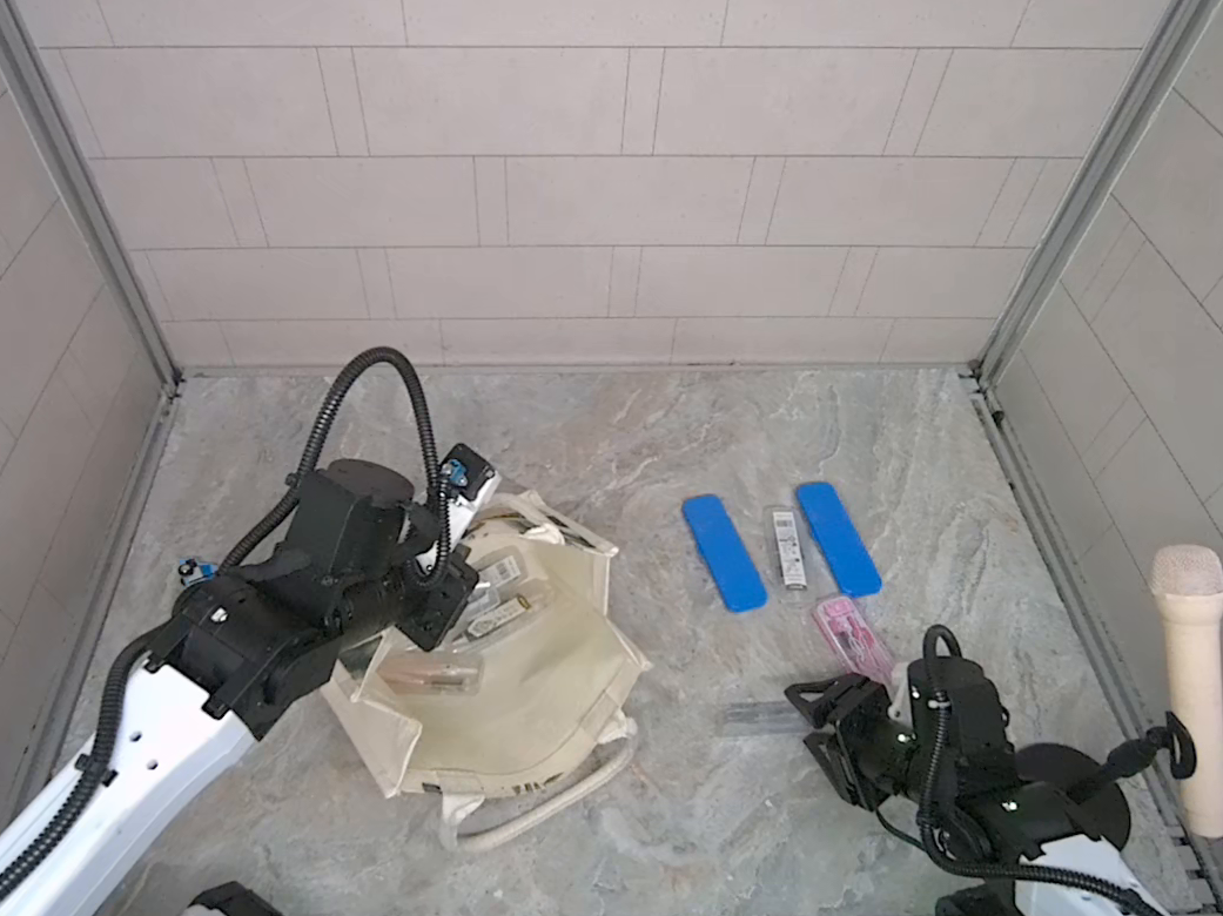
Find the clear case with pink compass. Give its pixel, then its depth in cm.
(407, 674), 88.2 cm
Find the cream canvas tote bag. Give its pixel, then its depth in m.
(521, 718), 0.832 m
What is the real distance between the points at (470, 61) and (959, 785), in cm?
81.1
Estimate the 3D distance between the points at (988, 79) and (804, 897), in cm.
85.6
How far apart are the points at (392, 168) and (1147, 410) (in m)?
0.886
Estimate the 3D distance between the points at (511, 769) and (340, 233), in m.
0.677
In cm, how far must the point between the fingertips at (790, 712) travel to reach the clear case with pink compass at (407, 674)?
38.4
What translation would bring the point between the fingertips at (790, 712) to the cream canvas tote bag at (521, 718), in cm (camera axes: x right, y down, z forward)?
-26.4, 0.0, -1.9
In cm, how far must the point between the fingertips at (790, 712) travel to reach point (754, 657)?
9.5
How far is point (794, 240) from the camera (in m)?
1.098
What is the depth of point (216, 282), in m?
1.131
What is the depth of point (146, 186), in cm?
102.4
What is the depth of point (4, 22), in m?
0.852
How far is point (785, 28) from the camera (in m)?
0.892
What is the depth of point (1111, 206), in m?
0.990
